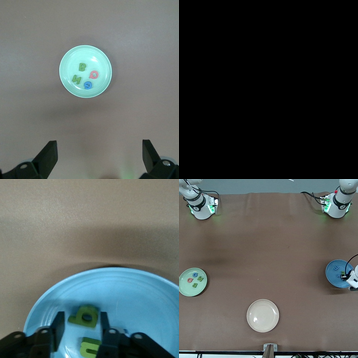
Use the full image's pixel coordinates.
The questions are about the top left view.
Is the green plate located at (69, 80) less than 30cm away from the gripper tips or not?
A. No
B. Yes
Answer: A. No
